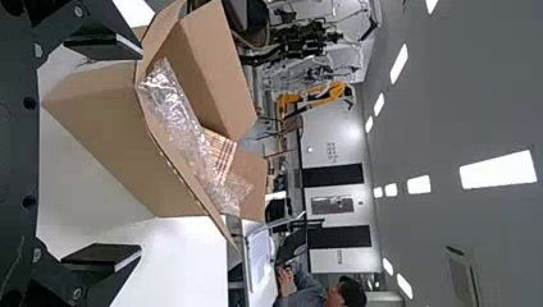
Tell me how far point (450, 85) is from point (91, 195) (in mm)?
4137

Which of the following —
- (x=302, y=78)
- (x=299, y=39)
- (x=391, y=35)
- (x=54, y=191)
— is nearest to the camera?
(x=54, y=191)

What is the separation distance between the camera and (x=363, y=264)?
31.489ft

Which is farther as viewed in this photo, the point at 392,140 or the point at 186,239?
the point at 392,140

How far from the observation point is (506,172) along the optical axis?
8.355 ft

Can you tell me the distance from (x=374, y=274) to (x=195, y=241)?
10.46 meters

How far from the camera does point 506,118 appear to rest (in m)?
2.52

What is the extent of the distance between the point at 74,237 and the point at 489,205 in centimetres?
363.7

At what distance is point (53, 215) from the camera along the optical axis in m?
0.29

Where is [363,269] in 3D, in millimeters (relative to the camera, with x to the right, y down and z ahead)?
(3163, 4085, 9592)

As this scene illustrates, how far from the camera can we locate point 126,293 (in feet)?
1.22

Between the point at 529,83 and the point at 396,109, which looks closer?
the point at 529,83

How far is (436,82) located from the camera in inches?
152.74

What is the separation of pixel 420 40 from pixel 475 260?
10.484ft

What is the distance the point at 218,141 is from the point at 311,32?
2844 mm

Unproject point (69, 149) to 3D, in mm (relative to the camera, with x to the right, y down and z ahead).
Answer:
(-232, -4, 316)

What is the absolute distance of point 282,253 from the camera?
1.68 m

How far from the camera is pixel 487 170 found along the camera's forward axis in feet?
9.31

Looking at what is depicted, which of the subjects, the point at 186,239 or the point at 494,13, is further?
the point at 494,13

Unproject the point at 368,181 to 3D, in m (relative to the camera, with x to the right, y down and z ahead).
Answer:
(3.367, 1.015, 9.704)

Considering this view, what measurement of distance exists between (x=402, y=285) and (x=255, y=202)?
784.7 centimetres

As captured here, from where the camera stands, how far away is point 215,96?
0.41 metres

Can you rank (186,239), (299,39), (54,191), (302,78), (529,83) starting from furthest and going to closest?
(302,78), (299,39), (529,83), (186,239), (54,191)
